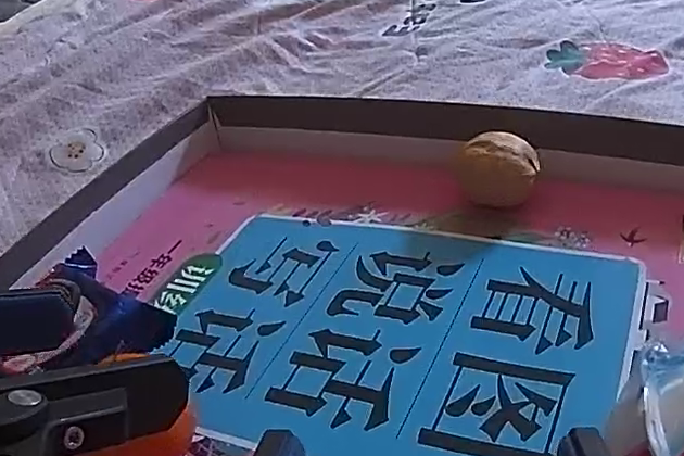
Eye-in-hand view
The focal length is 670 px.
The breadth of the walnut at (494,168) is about 3.5 centimetres.
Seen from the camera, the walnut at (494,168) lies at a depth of 26.5 centimetres.
